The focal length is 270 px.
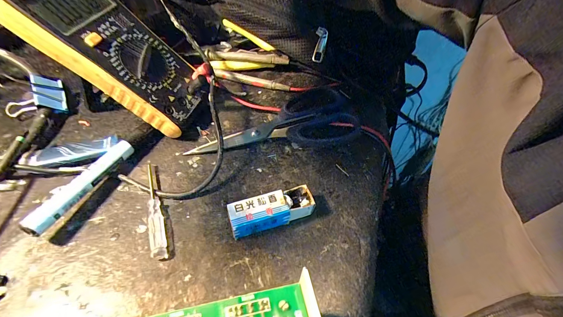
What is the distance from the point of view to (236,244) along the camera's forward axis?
209 mm

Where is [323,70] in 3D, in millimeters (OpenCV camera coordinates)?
(54, -114, 343)

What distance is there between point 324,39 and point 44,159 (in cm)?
31.1

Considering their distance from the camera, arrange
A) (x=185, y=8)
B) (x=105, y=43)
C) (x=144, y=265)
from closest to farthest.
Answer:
(x=144, y=265), (x=105, y=43), (x=185, y=8)

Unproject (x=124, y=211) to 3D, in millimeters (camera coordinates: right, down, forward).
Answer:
(-131, 45, 223)

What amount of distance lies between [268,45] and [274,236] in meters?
0.256

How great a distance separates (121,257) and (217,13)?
0.317 meters

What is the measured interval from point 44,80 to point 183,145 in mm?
172

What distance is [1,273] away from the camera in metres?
0.186

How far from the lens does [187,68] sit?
28.6cm

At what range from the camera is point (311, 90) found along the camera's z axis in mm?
330

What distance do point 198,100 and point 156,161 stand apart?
7.7 centimetres

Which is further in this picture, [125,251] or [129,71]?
[129,71]

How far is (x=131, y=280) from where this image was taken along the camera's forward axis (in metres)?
0.187

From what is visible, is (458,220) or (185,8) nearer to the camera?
(458,220)

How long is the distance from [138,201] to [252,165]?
0.104m

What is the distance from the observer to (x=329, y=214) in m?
0.230

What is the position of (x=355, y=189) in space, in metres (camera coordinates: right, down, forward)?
(0.069, 0.028, 0.248)

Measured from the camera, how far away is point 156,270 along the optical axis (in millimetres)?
194

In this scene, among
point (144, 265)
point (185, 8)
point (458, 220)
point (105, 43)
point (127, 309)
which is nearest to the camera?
point (127, 309)

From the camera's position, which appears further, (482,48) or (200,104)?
(200,104)

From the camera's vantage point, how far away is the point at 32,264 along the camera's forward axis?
19.1 centimetres

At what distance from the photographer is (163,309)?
177mm
